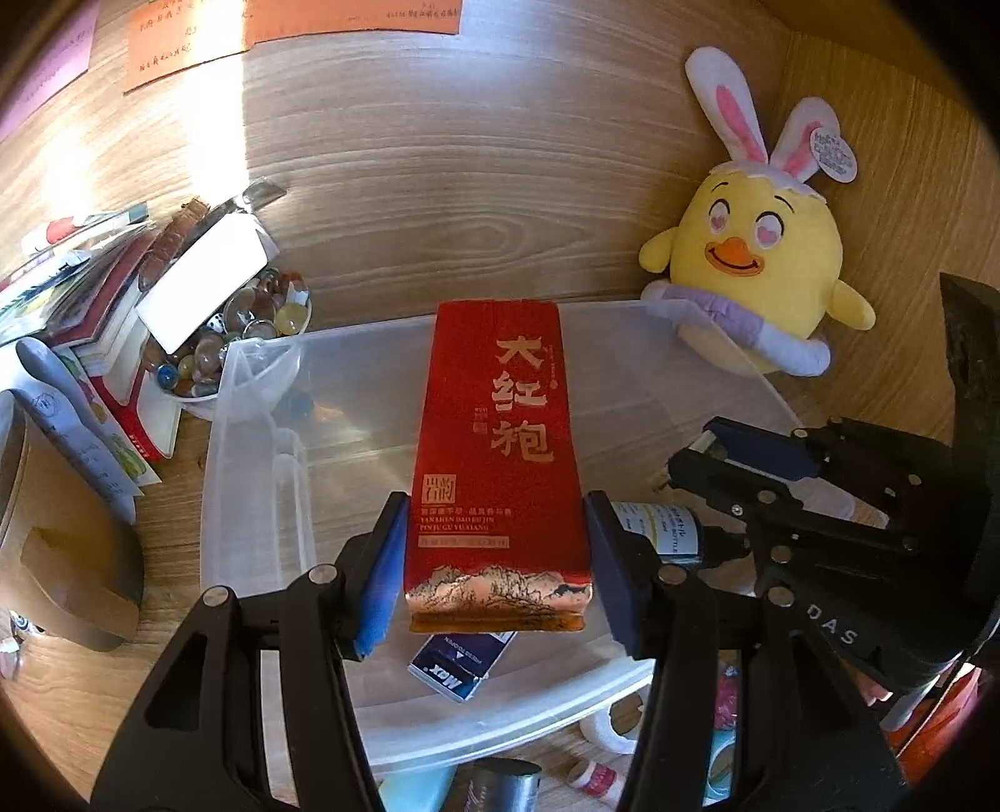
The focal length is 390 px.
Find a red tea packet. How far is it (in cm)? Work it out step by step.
Pixel: (497, 456)
Endpoints: (414, 469), (576, 464)
Span in the image = sqrt((576 - 414)^2 + (469 - 464)^2) = 162 px
True span ≈ 5.2 cm
Depth = focal length * true span / span in the image = 390 * 5.2 / 162 = 12.5 cm
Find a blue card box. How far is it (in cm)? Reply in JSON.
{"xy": [460, 663], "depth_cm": 12.7}
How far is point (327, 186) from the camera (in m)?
0.20
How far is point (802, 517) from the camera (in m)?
0.10
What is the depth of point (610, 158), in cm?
24.8
